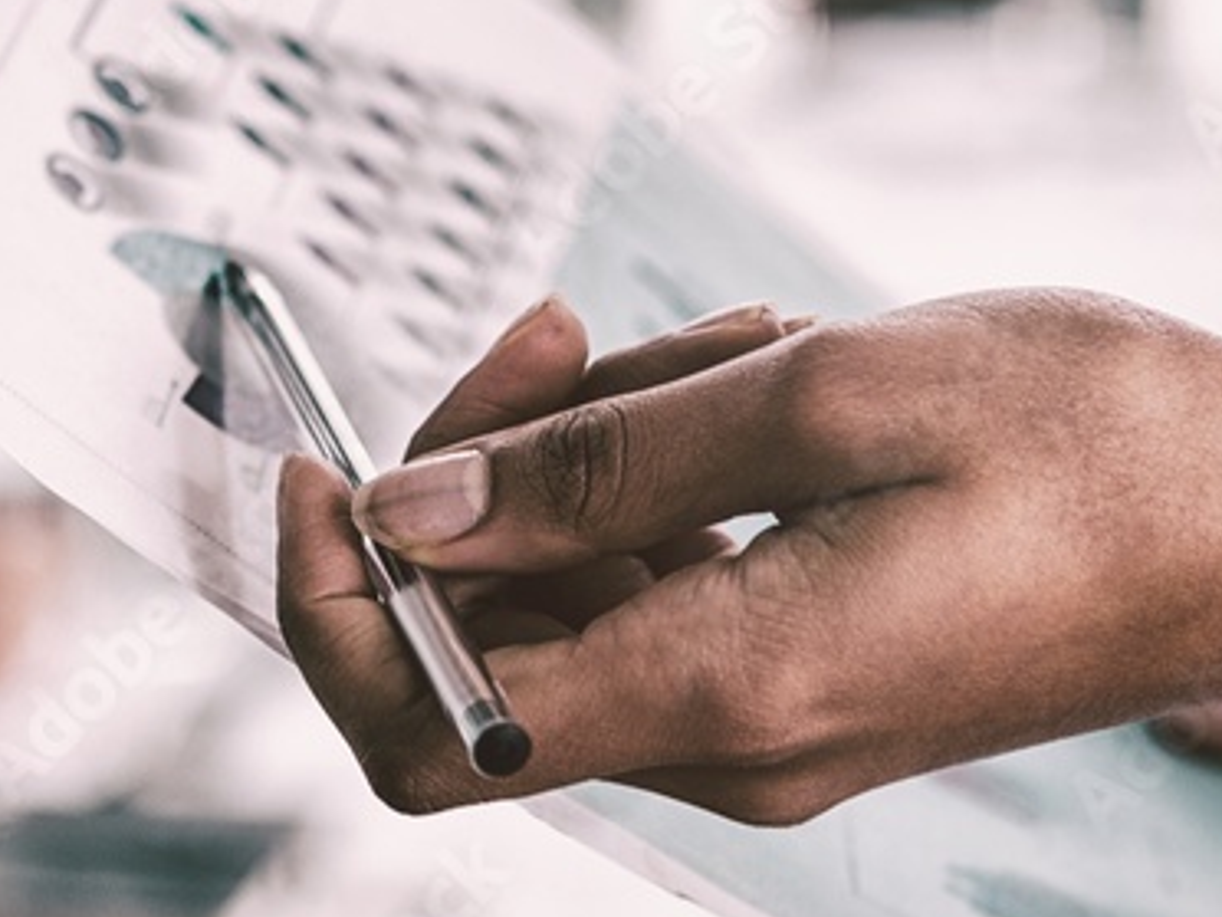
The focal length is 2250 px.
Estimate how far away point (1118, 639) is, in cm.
37.4
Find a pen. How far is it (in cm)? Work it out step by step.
Pixel: (385, 570)
Edge pixels: (234, 261), (510, 767)
Span in the image = √((510 − 234)² + (767 − 261)²) = 576 px
Actual span ≈ 9.5 cm
Depth = focal length × actual span ÷ span in the image = 2250 × 9.5 ÷ 576 = 37.1 cm
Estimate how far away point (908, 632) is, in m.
0.36
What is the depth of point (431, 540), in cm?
37.4
